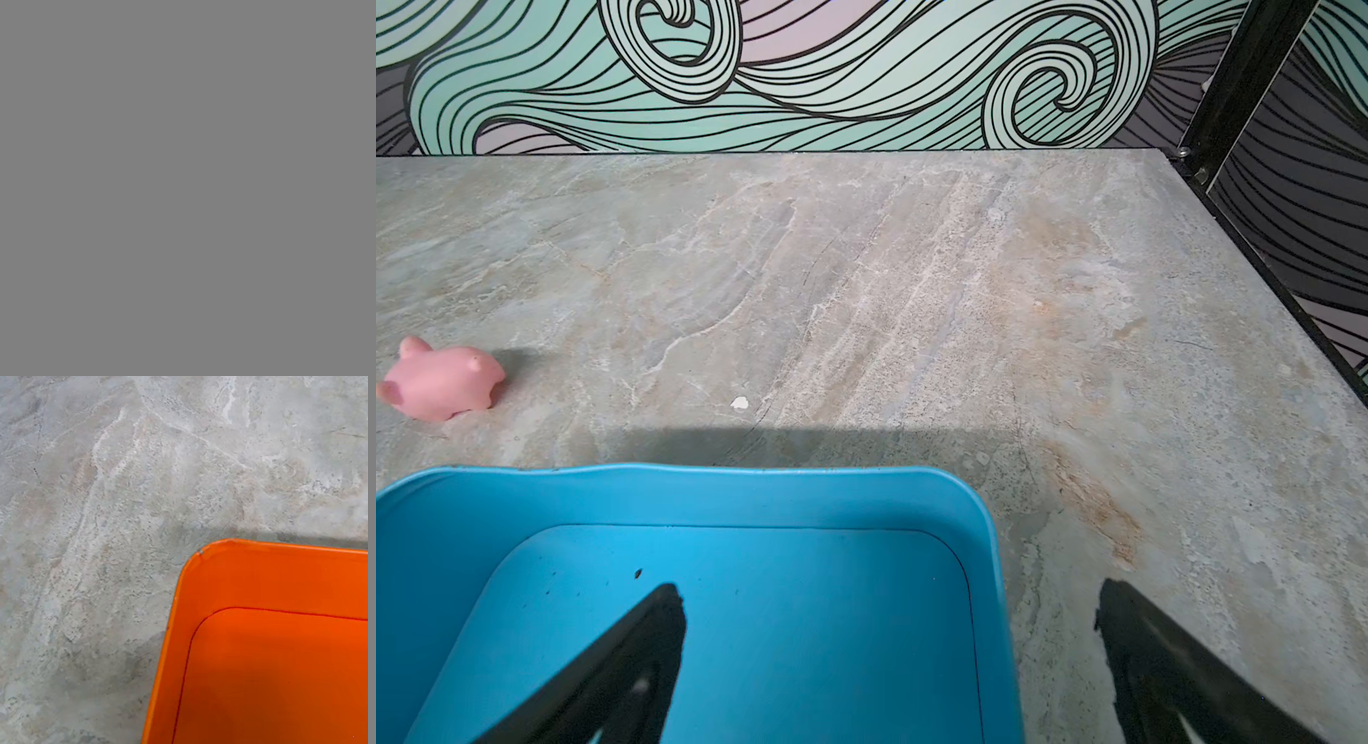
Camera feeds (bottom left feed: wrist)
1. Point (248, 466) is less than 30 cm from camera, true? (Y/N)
Y
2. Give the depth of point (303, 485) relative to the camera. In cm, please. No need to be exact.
approx. 23 cm
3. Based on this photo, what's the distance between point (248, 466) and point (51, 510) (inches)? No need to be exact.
approx. 5 in
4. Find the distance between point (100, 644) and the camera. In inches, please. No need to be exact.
approx. 7 in
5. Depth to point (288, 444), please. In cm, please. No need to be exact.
approx. 25 cm
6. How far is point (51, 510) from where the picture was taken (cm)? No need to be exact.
approx. 24 cm
